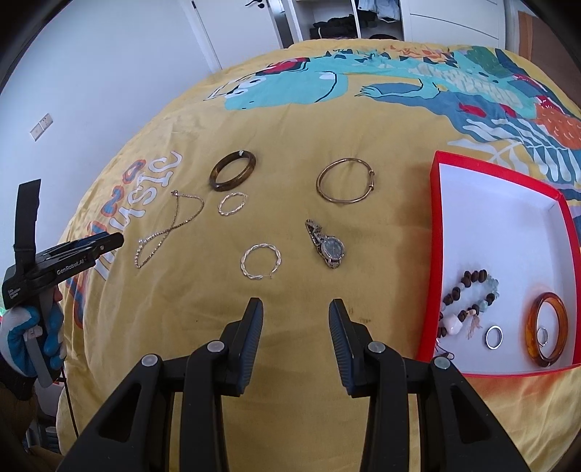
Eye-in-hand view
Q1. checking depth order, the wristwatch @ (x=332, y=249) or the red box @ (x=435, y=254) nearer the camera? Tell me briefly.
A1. Looks like the red box.

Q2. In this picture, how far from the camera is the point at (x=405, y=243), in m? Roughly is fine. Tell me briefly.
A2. 0.19m or so.

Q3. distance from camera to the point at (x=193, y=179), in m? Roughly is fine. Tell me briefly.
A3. About 0.32m.

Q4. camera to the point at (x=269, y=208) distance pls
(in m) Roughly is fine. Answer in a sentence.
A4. The point at (x=269, y=208) sits about 0.25m away.

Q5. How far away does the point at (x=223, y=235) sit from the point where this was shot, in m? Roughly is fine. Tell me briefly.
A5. Depth: 0.24m.

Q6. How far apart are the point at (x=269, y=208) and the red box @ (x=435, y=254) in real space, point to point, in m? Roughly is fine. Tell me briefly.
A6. Around 0.18m.

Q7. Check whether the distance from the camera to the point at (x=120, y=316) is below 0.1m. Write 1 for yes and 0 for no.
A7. 0

